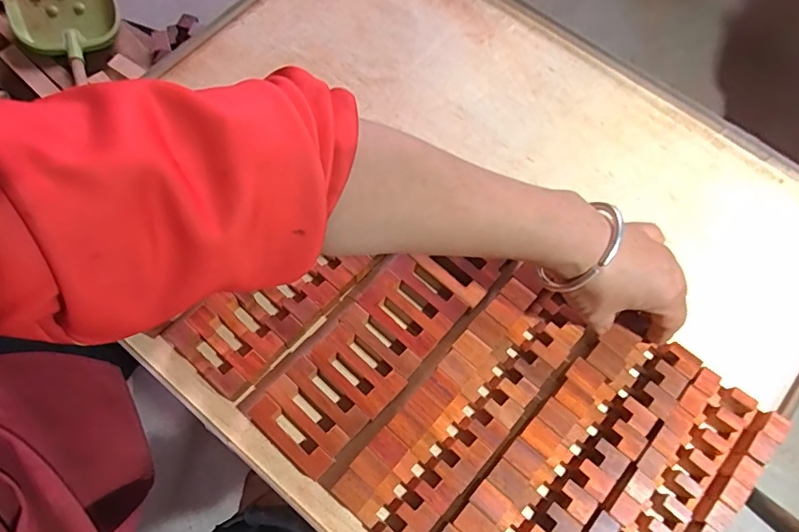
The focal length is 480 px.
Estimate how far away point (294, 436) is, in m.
0.40
